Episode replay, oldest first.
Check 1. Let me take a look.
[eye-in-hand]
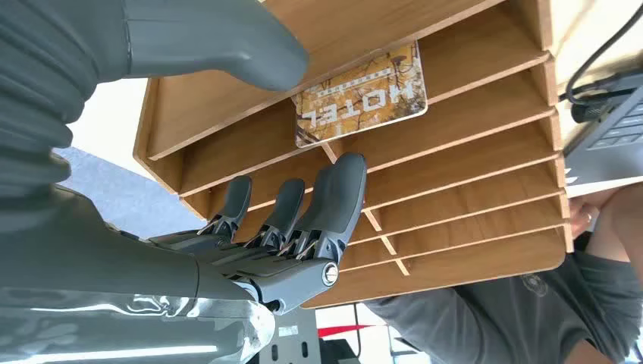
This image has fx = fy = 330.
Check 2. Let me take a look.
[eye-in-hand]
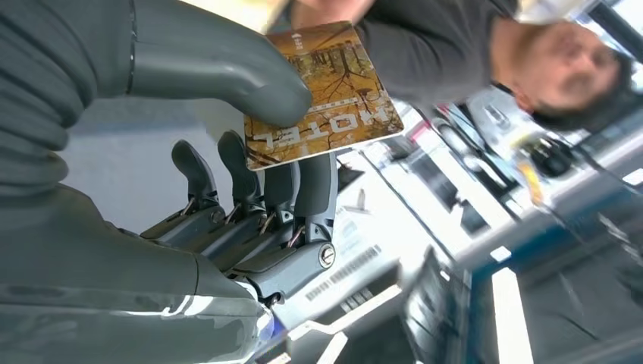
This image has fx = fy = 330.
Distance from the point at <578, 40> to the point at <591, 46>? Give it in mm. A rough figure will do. The direct distance between the point at <591, 46> and the point at <578, 40> works out to 21 millimeters.
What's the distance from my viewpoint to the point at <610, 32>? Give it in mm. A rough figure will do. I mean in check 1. The z-distance from the camera to the point at <610, 32> is 227 millimeters.
